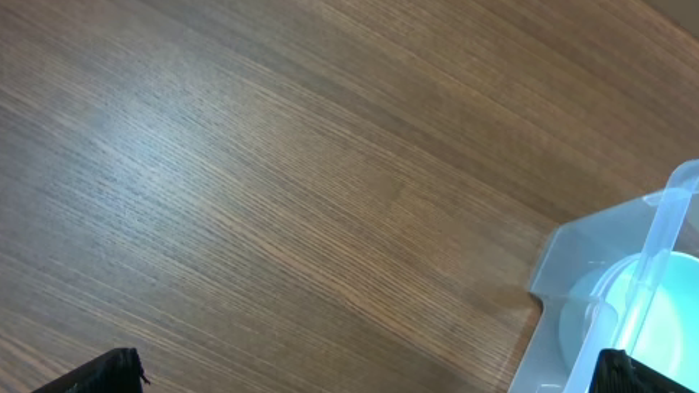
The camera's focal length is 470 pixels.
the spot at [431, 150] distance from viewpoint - 14.4 inches
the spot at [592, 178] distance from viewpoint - 15.2 inches
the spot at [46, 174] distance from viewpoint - 12.4 inches
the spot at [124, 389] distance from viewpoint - 3.6 inches
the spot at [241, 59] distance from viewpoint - 13.8 inches
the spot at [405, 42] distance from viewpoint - 14.8 inches
